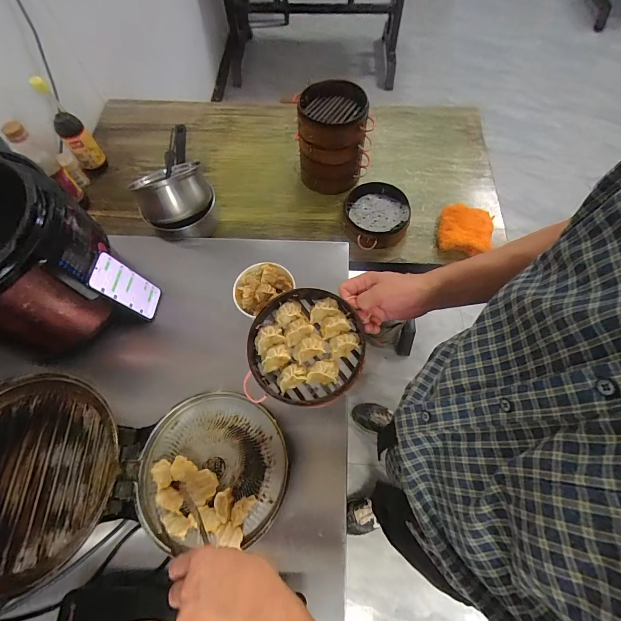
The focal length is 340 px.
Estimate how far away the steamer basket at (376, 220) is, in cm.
86.0
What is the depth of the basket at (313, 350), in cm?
48.6
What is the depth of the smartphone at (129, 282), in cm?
65.9
